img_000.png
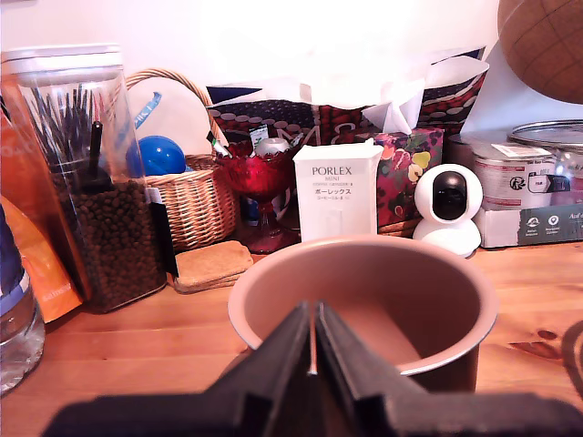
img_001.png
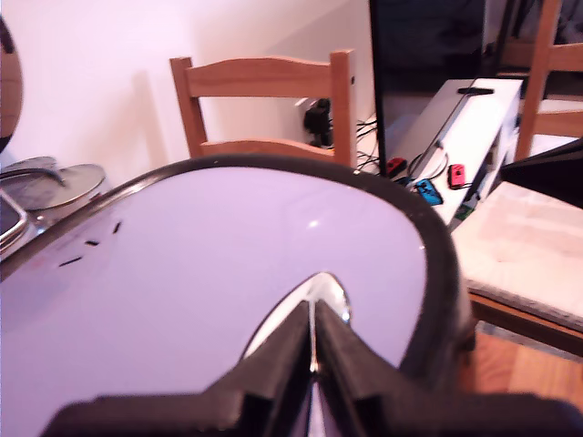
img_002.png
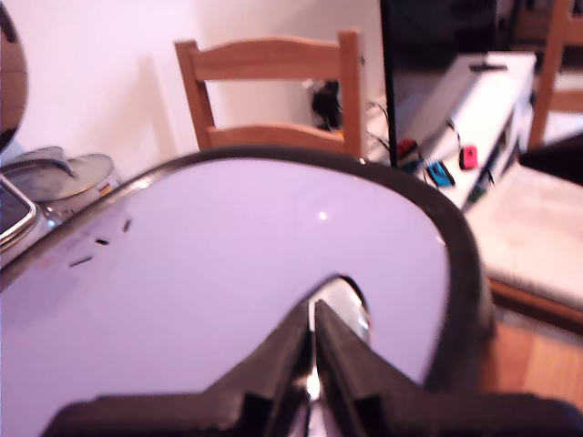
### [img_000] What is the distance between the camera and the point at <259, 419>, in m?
0.065

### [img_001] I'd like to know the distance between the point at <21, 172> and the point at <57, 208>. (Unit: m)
0.126

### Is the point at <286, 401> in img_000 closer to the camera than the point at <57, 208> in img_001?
Yes

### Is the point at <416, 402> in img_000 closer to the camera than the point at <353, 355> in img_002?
Yes

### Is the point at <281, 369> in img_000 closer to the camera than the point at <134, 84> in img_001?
Yes

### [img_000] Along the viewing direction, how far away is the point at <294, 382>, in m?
0.095

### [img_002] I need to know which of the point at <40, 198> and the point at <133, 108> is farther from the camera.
point at <133, 108>

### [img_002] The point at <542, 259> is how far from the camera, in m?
0.790

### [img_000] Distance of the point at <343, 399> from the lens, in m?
0.082

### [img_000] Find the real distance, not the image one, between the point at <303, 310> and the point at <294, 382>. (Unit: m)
0.028

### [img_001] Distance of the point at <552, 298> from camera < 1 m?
Yes

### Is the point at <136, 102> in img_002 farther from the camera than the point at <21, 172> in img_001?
Yes

